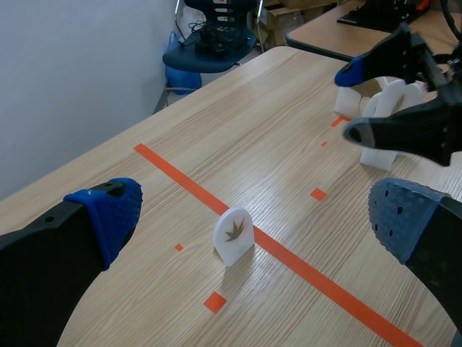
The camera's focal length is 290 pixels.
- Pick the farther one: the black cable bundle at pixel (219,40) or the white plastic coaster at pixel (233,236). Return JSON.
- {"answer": "black cable bundle"}
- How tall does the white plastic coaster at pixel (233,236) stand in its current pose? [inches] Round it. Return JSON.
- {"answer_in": 3}
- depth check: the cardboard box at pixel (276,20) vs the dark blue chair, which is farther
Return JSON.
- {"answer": "cardboard box"}
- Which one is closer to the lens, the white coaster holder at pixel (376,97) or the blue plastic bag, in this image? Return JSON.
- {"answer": "white coaster holder"}
